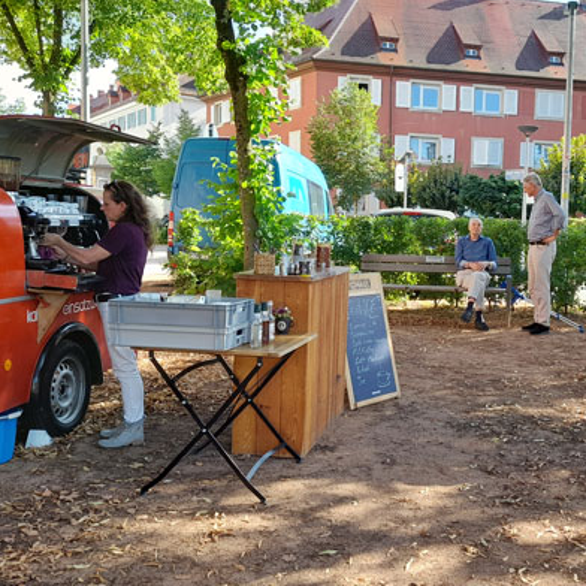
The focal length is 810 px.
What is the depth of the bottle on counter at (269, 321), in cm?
491.0
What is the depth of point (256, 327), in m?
4.719
